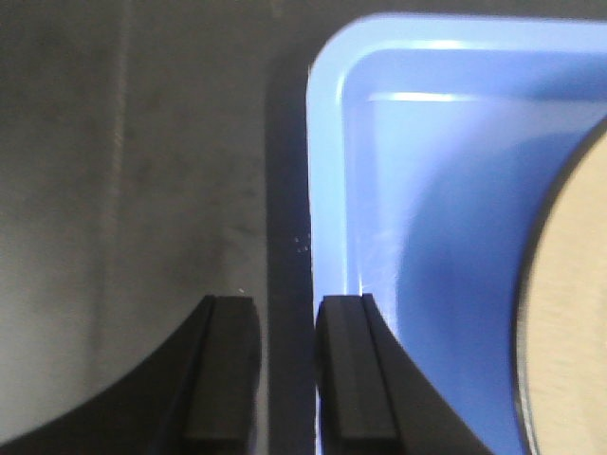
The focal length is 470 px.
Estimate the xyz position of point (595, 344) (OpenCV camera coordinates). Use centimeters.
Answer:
(10.7, 4.9, 16.6)

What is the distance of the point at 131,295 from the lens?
0.199 meters

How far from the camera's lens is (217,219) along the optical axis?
8.17 inches

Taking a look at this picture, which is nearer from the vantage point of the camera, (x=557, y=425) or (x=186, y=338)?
(x=186, y=338)

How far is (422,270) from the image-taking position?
21.5cm

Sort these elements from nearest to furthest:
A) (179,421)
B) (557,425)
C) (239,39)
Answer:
1. (179,421)
2. (557,425)
3. (239,39)

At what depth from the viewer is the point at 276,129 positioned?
21.5cm

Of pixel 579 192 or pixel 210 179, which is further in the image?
pixel 210 179

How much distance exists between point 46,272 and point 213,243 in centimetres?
6.9

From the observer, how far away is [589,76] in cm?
22.0

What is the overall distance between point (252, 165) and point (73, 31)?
9.9 centimetres

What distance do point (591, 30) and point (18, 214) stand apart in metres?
0.259

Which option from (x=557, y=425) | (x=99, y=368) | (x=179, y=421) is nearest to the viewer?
(x=179, y=421)

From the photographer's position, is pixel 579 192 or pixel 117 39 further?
pixel 117 39

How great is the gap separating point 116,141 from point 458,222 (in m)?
0.159

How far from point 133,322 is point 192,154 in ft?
0.250

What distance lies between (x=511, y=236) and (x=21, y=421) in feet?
0.741

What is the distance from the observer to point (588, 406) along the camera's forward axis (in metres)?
0.162

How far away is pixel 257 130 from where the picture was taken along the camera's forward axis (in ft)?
0.703

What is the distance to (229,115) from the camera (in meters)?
0.214

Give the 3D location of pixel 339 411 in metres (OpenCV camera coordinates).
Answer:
(0.007, 0.031, 0.072)

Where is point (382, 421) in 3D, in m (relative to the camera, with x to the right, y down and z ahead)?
(0.013, 0.032, 0.070)

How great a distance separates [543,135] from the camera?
231 millimetres
